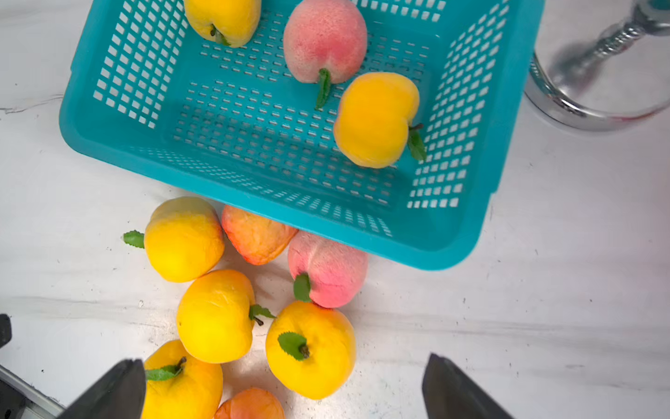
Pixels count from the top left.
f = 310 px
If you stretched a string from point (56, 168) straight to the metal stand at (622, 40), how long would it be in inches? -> 23.7
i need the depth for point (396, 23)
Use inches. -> 13.8
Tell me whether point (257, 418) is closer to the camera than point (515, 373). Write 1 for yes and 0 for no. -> 1
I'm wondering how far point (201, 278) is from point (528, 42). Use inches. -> 12.4
